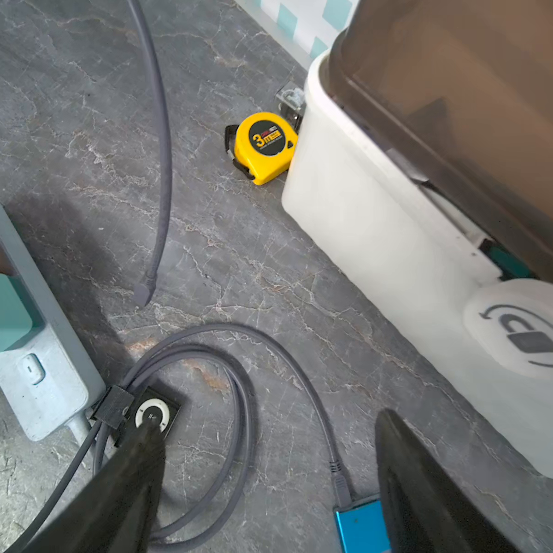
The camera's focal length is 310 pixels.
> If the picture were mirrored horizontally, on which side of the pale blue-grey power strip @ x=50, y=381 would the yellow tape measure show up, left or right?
Left.
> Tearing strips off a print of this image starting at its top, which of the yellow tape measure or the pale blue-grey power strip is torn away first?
The yellow tape measure.
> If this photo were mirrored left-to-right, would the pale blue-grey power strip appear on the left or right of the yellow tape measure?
Right.
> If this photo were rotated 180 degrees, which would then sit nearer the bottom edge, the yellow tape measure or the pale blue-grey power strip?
The yellow tape measure.
